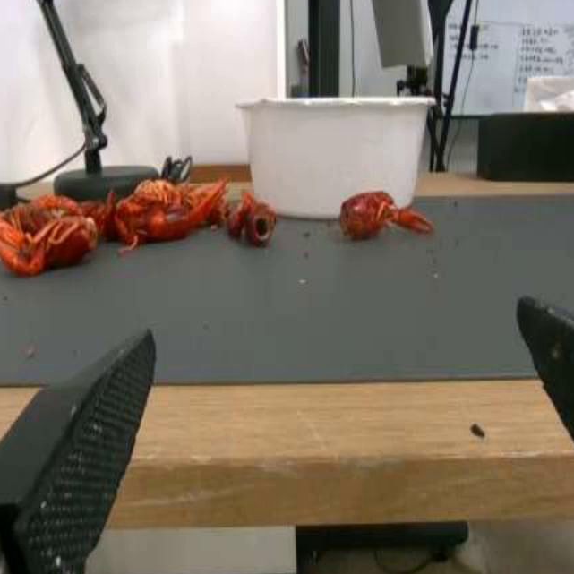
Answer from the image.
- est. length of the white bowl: 180 millimeters
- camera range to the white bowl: 425 millimeters
